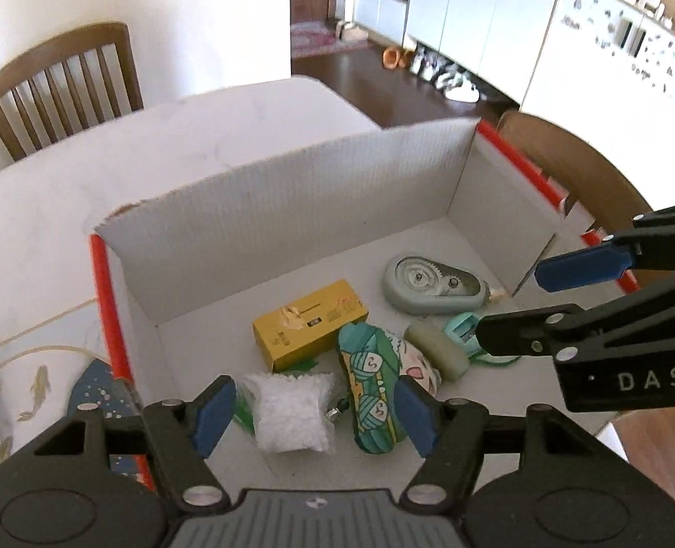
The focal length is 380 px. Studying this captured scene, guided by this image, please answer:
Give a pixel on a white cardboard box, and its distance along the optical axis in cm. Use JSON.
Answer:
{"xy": [299, 218], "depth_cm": 25.7}

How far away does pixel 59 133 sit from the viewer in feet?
2.74

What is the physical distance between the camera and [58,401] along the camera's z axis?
0.22m

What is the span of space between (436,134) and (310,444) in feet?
0.72

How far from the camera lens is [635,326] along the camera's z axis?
82mm

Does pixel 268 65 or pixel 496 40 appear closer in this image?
pixel 268 65

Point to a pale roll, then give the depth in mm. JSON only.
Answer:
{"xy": [437, 355], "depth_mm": 239}

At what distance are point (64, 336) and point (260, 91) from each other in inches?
15.06

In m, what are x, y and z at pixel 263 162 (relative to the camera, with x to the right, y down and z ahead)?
(-0.042, -0.064, 0.209)

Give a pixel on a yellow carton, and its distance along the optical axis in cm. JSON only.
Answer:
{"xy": [309, 322], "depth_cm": 23.7}

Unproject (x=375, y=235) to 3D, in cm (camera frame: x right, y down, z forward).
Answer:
(3.1, -3.2, 31.3)

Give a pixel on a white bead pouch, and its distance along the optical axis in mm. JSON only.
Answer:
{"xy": [292, 414], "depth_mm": 204}

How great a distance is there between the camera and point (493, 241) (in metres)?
0.29

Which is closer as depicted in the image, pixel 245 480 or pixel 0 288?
pixel 245 480

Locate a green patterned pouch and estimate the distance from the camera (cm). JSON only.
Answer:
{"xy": [371, 386], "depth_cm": 20.7}

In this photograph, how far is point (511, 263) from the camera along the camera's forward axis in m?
0.28

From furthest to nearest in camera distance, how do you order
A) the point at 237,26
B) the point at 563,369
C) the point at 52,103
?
the point at 237,26, the point at 52,103, the point at 563,369

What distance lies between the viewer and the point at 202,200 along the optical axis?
0.670 ft

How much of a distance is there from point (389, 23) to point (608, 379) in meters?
2.74

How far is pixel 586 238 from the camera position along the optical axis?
8.12 inches

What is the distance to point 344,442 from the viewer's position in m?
0.22

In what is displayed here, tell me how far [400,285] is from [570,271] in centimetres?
13.2

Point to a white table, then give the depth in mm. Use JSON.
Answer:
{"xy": [39, 238], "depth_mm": 303}
